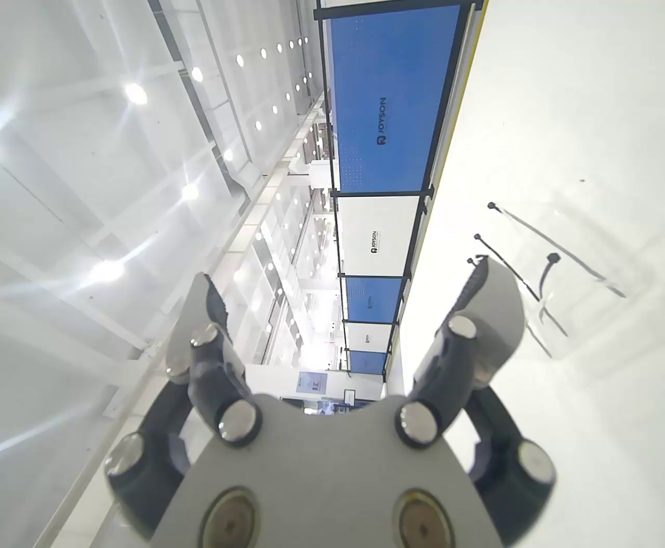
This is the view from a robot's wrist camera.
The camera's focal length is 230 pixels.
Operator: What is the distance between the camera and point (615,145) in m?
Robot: around 0.140 m
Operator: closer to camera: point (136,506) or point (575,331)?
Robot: point (136,506)
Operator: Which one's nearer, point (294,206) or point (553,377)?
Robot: point (553,377)
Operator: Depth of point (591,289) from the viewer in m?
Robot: around 0.155 m
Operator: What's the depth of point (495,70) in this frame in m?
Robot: around 0.282 m
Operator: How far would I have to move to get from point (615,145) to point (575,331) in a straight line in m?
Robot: around 0.125 m
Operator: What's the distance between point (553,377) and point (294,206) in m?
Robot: around 5.226 m
